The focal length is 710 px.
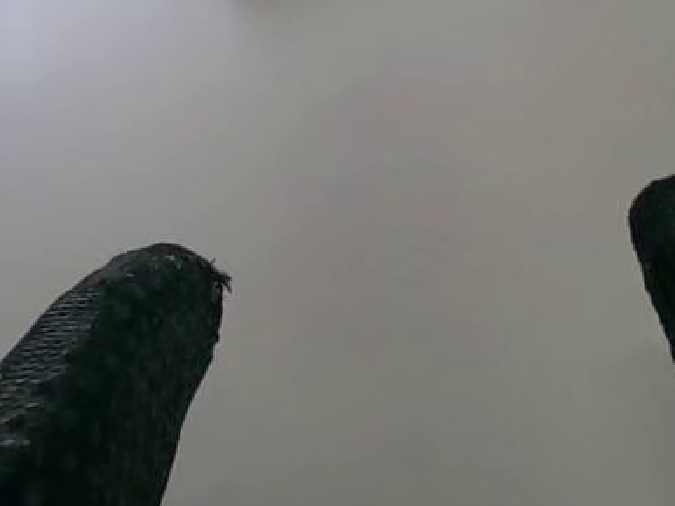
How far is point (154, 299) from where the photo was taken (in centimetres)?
8.3

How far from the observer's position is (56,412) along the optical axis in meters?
0.065

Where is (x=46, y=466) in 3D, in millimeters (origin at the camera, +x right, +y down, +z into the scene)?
(-24, 18, 62)

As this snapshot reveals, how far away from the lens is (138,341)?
0.077 metres

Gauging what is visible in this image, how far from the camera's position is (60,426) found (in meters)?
0.065

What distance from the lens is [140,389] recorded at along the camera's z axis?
7.6 cm

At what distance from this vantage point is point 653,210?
93mm

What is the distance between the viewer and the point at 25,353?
0.071 meters

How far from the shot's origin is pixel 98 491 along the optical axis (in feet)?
0.223

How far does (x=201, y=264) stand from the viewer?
99 millimetres
